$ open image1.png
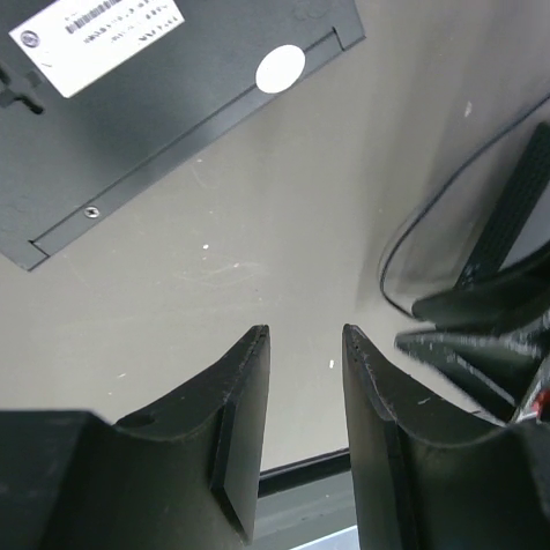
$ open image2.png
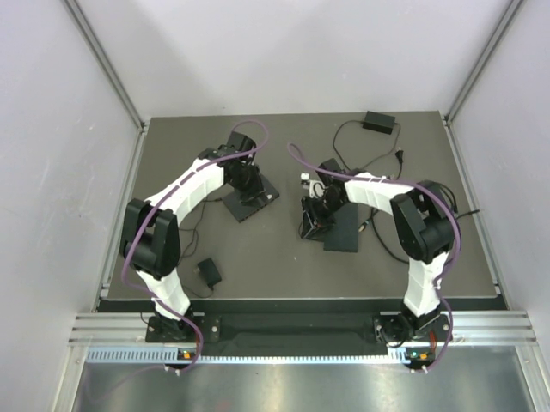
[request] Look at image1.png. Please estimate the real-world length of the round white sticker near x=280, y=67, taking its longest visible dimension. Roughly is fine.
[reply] about 21 mm
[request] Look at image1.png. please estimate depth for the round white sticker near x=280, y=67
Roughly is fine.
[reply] about 165 mm
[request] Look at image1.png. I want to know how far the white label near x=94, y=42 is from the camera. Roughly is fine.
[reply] about 139 mm
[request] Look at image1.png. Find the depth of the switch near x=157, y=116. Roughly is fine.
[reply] about 158 mm
